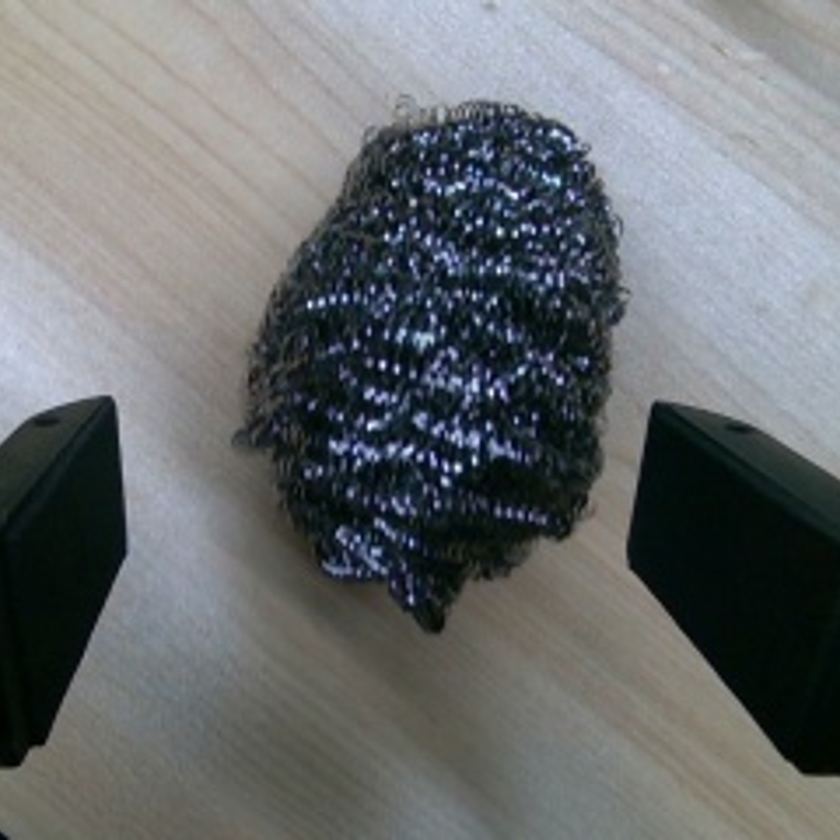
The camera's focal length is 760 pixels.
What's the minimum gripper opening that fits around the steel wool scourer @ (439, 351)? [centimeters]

4.6 centimeters.

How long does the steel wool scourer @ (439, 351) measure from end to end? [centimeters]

6.7 centimeters.

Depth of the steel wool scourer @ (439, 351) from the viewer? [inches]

3.6 inches.

